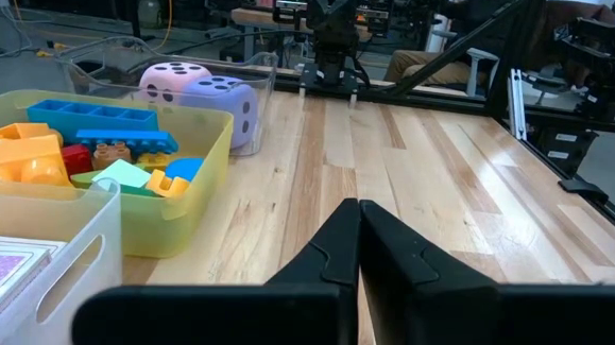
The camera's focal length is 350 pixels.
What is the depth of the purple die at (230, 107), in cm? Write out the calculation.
True size ≈ 9.7 cm
Edges: (197, 79), (254, 128)
Size in pixels = √((254 - 197)² + (128 - 79)²) = 75 px
Depth = focal length · true size / size in pixels = 350 · 9.7 / 75 = 45.3 cm
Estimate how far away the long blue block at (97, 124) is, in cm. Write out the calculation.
True size ≈ 12.1 cm
Edges: (28, 117), (143, 130)
Size in pixels = √((143 - 28)² + (130 - 117)²) = 116 px
Depth = focal length · true size / size in pixels = 350 · 12.1 / 116 = 36.5 cm
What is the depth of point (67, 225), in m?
0.24
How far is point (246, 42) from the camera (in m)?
2.04
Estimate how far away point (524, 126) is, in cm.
66.9
